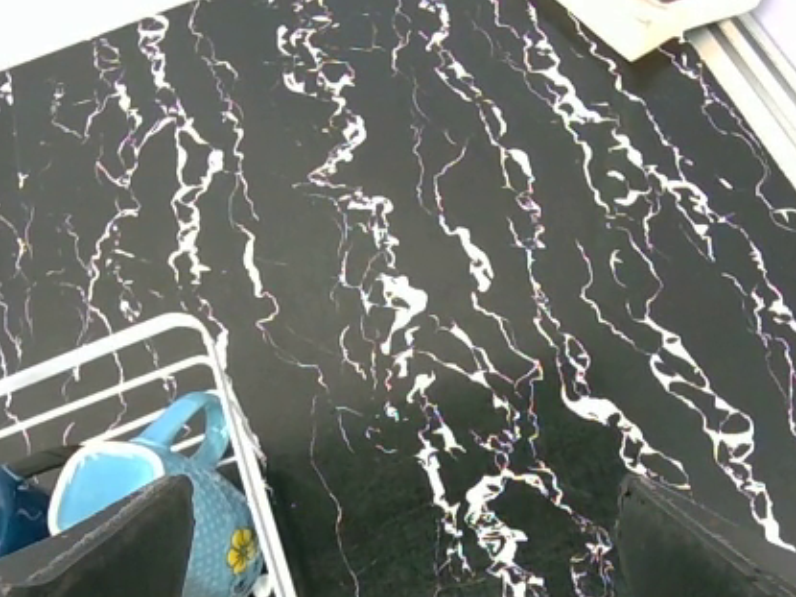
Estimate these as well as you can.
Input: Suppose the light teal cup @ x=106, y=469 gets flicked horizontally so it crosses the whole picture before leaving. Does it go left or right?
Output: right
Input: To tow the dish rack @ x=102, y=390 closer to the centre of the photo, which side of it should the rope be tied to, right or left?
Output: right
